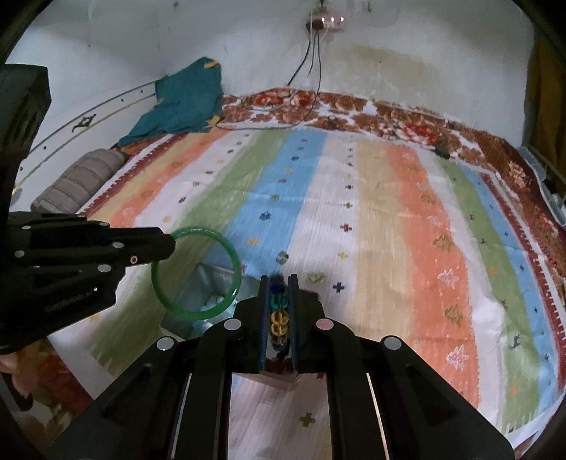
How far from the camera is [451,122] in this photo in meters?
0.69

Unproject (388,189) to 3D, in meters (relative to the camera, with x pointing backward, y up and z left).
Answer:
(-0.434, 0.093, -0.234)

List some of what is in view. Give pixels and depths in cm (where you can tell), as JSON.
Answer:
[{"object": "teal cloth", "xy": [184, 99], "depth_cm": 77.4}, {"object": "striped bedspread", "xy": [389, 219], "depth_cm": 36.3}, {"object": "grey rolled pillow", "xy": [78, 180]}, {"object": "green bangle", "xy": [235, 261]}, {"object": "metal box", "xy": [209, 279], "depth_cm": 24.8}, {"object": "multicoloured bead bracelet", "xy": [279, 318]}]

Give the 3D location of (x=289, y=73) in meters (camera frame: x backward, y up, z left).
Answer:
(-0.833, 0.749, -0.032)

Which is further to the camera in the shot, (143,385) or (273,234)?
(273,234)

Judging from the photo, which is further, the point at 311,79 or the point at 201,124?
the point at 311,79

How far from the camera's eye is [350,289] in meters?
0.27

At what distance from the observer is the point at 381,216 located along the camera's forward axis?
1.218 feet

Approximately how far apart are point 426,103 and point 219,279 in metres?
1.09

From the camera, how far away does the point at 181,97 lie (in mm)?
785

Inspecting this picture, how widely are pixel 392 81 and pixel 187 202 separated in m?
0.96

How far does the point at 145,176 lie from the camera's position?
1.703ft

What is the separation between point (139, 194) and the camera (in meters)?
0.46

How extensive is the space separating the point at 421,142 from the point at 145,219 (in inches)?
35.39

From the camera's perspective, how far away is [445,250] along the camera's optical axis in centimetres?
30.7

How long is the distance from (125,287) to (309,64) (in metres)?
1.06

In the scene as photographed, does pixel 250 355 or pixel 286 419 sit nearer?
pixel 250 355

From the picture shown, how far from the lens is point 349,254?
1.038 ft
